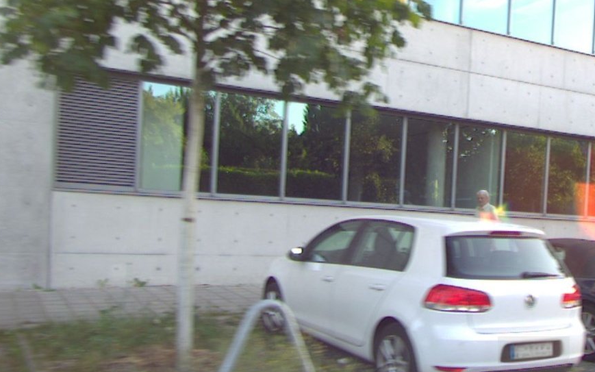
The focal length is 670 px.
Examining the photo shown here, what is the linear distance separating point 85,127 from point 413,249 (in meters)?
7.00

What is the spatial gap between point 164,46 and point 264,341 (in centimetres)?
316

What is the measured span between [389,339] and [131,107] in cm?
707

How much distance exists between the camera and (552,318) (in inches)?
209

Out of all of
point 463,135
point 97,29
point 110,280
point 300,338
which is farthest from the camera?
point 463,135

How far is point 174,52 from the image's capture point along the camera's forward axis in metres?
5.32

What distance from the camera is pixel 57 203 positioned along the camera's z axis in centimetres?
1031

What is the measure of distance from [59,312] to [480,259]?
5.13 m

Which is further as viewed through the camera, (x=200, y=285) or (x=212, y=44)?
(x=200, y=285)

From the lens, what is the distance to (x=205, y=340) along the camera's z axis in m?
6.80

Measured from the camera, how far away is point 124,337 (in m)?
6.71

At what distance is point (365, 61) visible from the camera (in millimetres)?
5126

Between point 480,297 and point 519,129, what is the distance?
1007cm

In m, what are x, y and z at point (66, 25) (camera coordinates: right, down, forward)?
(-1.53, -1.02, 4.77)

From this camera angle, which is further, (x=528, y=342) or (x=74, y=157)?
(x=74, y=157)

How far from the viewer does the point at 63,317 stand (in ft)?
24.6

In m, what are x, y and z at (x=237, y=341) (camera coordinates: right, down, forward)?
(-0.60, 1.53, 6.91)

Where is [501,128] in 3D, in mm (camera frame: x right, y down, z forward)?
(4348, -1175, 14078)

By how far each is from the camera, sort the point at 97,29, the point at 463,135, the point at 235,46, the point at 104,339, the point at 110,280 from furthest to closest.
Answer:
1. the point at 463,135
2. the point at 110,280
3. the point at 104,339
4. the point at 235,46
5. the point at 97,29

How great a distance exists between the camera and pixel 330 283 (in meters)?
6.33

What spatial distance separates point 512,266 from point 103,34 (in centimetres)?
346

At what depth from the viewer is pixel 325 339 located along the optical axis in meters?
6.51

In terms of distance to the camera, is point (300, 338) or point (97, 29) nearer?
point (97, 29)
